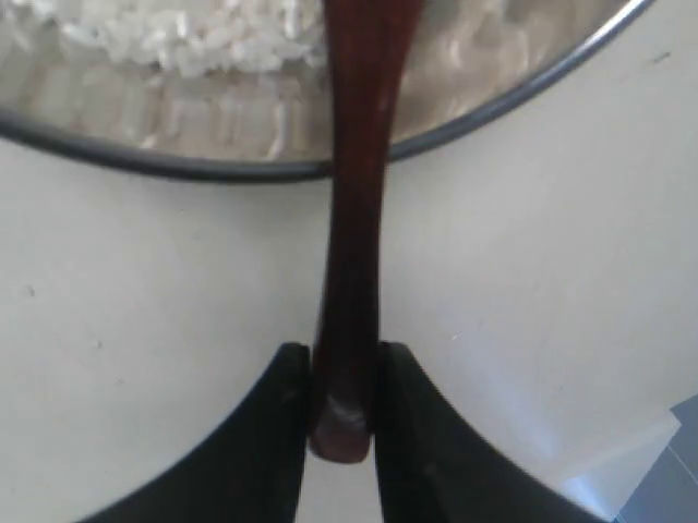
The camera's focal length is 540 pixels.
Give a pixel on the rice, and its distance along the optical axis in meters. Don't guess: give none if it isn't shown.
(x=165, y=33), 0.083 m
Depth reading at the surface at (x=522, y=209)? Tell me briefly.
Roughly 0.222 m from the viewpoint.
Locate the spoon with one point. Don't guess: give none if it isn't shown.
(x=354, y=218)
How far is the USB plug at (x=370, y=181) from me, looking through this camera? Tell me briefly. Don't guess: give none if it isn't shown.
none
